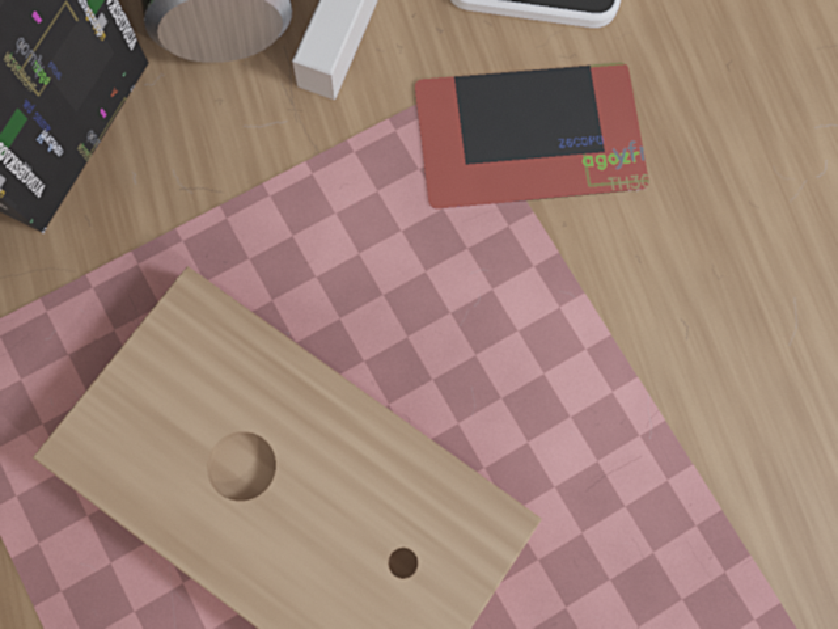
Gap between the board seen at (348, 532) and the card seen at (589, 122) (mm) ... 74
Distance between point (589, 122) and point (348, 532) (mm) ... 181
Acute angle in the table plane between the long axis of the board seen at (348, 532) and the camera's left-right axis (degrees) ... 35
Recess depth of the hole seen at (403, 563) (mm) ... 10
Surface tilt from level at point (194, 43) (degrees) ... 90
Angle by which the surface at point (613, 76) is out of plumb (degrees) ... 90
